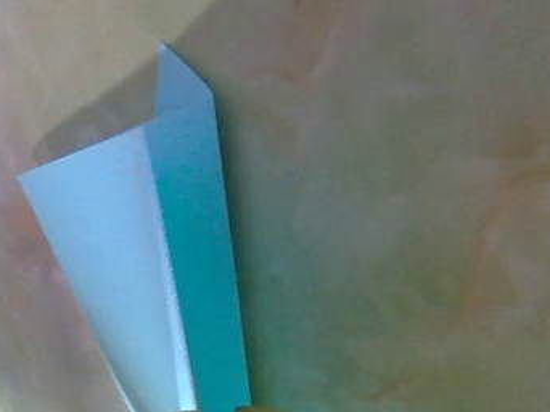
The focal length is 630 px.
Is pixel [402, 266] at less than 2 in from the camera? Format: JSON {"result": false}
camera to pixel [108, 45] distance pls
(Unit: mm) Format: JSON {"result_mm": 109}
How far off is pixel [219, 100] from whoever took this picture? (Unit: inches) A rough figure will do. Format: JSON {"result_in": 4}
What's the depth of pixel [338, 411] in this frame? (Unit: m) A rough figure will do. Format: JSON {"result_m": 0.10}
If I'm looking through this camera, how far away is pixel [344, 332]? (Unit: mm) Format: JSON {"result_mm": 95}
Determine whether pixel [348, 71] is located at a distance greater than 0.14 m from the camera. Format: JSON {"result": false}
